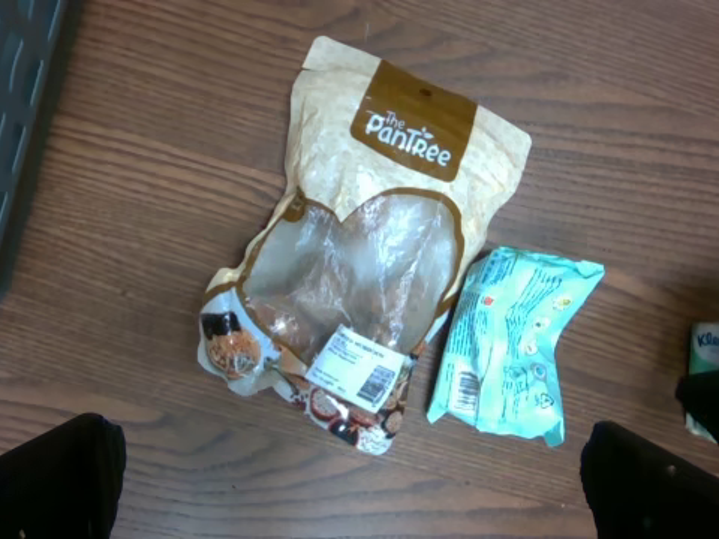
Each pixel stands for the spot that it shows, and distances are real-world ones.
How far do you reckon the spot at pixel column 327, row 436 is from the spot at pixel column 192, row 330? Answer: 108 millimeters
In this picture, how far from the camera is the spot at pixel column 21, row 364? Answer: 289 millimeters
What depth does the camera see the spot at pixel column 411, row 412 at? Answer: 314 millimeters
Is the spot at pixel column 361, row 351 more than 600 millimeters from where the picture was taken? Answer yes or no. Answer: No
Estimate how far from the lens the spot at pixel column 334, row 357 is. Answer: 274 millimeters
Measure the straight-line distance from the spot at pixel column 334, row 357 to the spot at pixel column 44, row 324. Answer: 180 millimeters
Range to the spot at pixel column 327, row 436? Answer: 308 millimeters
